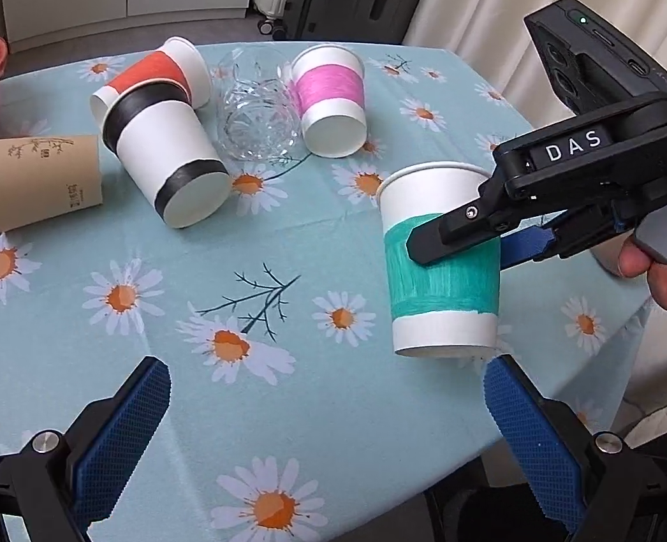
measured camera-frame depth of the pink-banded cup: 300 mm
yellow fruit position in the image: Yellow fruit not visible
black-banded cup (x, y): (166,157)
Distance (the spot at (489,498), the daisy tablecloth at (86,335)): 534 mm
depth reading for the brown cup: 198 mm
